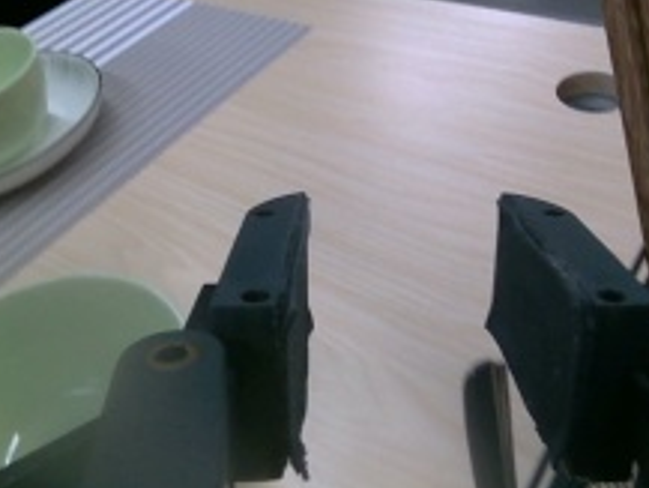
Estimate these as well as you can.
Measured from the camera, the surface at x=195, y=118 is 49.4 cm away.
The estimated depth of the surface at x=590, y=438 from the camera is 8.0 cm.
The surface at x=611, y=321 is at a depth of 7.4 cm.
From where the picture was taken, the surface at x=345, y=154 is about 43.4 cm away.
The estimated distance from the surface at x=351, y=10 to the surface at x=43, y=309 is 40.3 cm.
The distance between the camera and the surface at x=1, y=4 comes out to 144.0 cm.
